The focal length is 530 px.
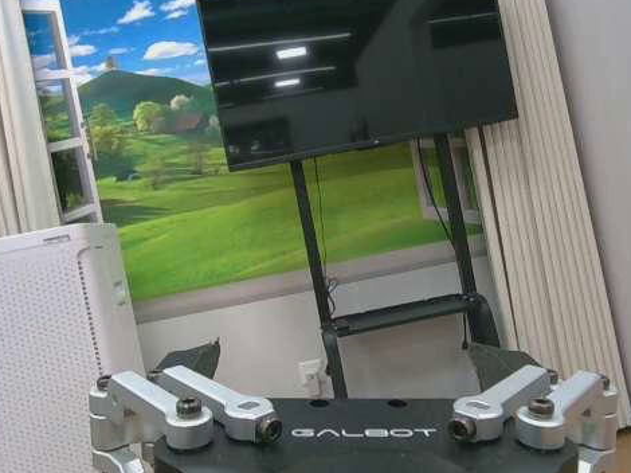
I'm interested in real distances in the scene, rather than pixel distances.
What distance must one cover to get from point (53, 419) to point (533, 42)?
191.3 cm

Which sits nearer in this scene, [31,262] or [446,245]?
[31,262]

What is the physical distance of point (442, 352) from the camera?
1971mm

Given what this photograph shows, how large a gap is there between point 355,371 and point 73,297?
3.380 feet

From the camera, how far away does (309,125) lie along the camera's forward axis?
1682 millimetres

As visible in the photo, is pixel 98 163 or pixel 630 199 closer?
pixel 630 199

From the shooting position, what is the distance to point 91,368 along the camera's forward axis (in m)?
1.413

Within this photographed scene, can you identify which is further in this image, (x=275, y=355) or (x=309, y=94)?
(x=275, y=355)

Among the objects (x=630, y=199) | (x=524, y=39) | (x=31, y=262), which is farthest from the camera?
(x=524, y=39)

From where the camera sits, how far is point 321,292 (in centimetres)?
181.6

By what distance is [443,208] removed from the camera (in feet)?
6.402

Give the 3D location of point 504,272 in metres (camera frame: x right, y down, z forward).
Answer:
(0.658, 0.125, 1.827)

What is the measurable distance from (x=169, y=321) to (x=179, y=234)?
32.7 centimetres

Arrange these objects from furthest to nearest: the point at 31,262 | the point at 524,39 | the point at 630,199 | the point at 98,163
1. the point at 98,163
2. the point at 524,39
3. the point at 630,199
4. the point at 31,262

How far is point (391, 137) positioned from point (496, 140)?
1.304 feet

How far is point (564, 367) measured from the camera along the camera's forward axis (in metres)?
1.718

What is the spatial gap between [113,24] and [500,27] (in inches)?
53.79

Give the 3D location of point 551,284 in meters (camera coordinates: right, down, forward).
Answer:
(0.820, 0.166, 1.817)

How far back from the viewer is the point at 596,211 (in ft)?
5.945

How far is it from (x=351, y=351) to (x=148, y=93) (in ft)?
3.981

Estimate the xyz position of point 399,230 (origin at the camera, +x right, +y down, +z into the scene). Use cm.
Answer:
(31.1, -2.2, 195.2)

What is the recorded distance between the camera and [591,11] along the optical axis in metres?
1.623

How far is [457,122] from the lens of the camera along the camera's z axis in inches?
67.18
